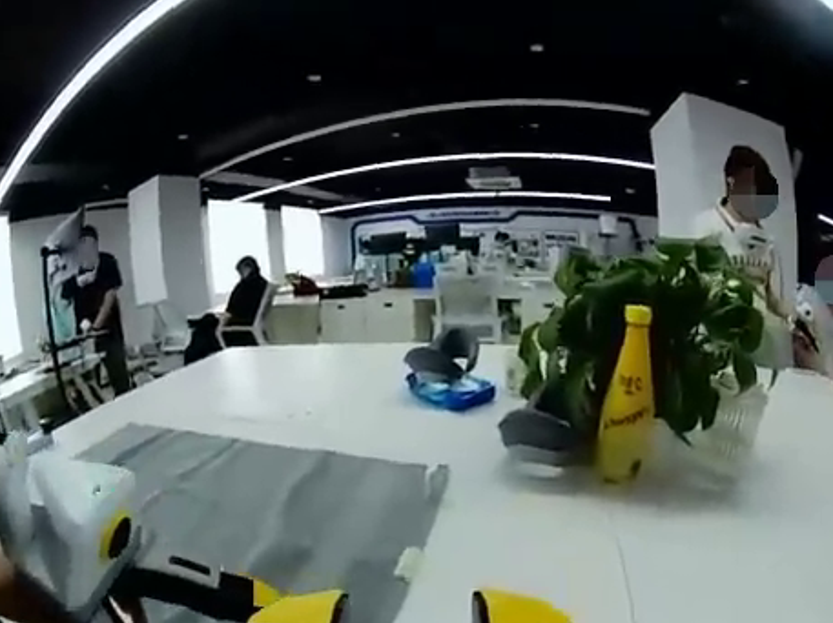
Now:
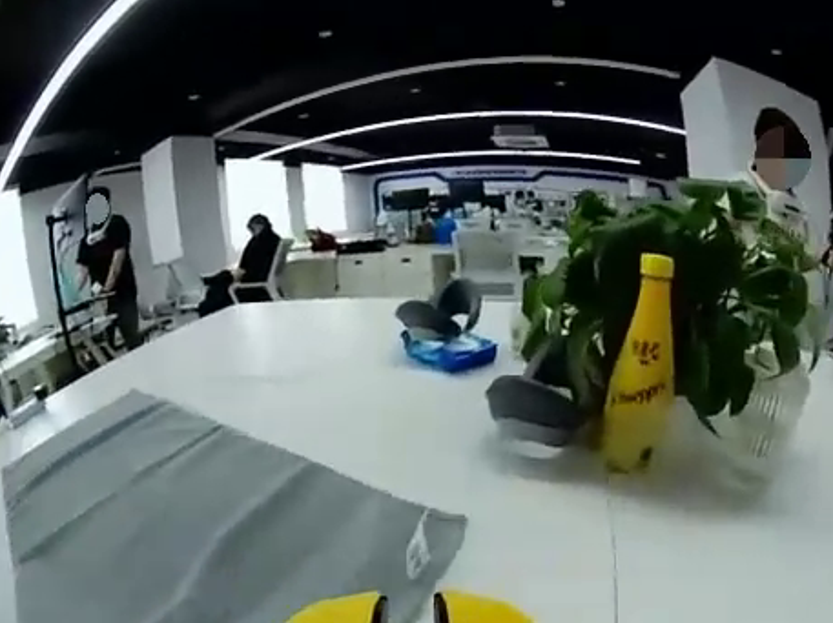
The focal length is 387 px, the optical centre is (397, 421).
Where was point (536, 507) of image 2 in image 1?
[549, 515]
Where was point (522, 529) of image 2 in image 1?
[540, 532]
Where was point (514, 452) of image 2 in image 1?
[523, 473]
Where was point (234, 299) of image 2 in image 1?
[221, 342]
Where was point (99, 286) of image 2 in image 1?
[88, 324]
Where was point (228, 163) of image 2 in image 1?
[211, 204]
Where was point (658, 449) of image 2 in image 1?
[645, 461]
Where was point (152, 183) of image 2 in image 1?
[138, 221]
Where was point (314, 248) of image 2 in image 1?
[296, 292]
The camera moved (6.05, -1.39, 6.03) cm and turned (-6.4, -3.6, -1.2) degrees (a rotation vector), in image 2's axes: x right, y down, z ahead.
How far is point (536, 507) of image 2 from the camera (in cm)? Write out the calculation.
Same point in image 1: (549, 515)
Lens distortion: too large to triangulate
Depth ≈ 31.4 cm
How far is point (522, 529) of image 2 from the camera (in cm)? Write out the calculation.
Same point in image 1: (540, 532)
Lens distortion: too large to triangulate
Depth ≈ 29.3 cm
